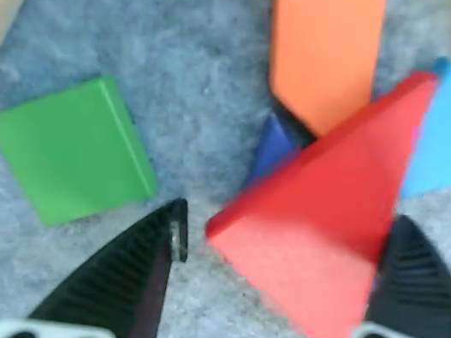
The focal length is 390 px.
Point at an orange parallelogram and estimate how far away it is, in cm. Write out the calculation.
Location: (326, 20)
Opposite edges: (270, 33), (380, 37)
Size in the image = sqrt((380 - 270)^2 + (37 - 33)^2) = 110 px
Actual size ≈ 2.6 cm
Distance from the camera = focal length * actual size / size in the image = 390 * 2.6 / 110 = 9.2 cm
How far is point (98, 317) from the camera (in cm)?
7.8
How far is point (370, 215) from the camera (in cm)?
10.1
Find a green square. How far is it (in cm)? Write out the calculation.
Location: (69, 149)
Opposite edges: (16, 178), (137, 130)
Size in the image = sqrt((137 - 16)^2 + (178 - 130)^2) = 130 px
Actual size ≈ 3.6 cm
Distance from the camera = focal length * actual size / size in the image = 390 * 3.6 / 130 = 10.8 cm
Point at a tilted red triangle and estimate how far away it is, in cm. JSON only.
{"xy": [326, 208], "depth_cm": 10.0}
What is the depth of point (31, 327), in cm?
7.1
